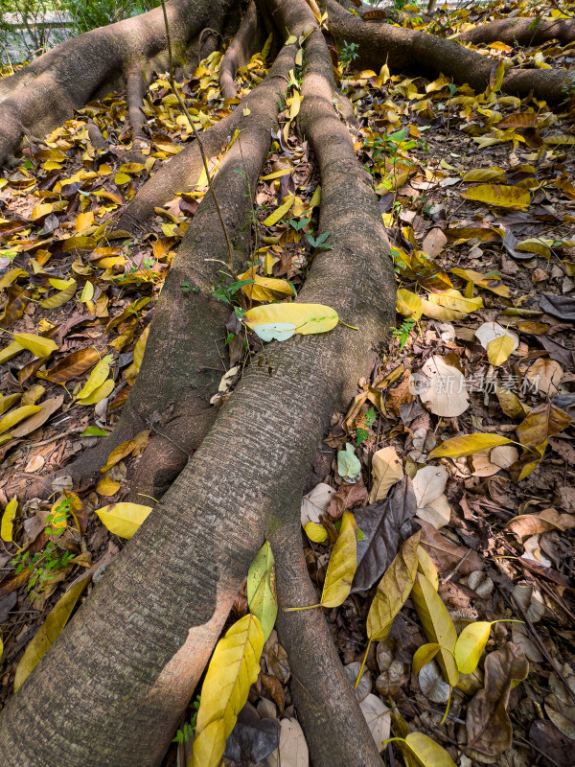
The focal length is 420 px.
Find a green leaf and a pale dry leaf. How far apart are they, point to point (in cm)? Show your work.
Green leaf: pixel (263, 590), depth ≈ 45.6 cm
Pale dry leaf: pixel (377, 718), depth ≈ 43.0 cm
Difference in the image plane ≈ 16.6 cm
Depth difference = 45.6 - 43.0 = 2.6 cm
Distance = √(difference in the image plane² + depth difference²) = √(16.6² + 2.6²) = 16.8 cm
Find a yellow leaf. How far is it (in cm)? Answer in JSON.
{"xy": [436, 625], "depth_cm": 43.5}
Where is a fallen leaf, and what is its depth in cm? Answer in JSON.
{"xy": [381, 533], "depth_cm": 49.3}
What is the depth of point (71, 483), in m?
0.621
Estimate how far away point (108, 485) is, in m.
0.599
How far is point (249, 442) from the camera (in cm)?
47.8
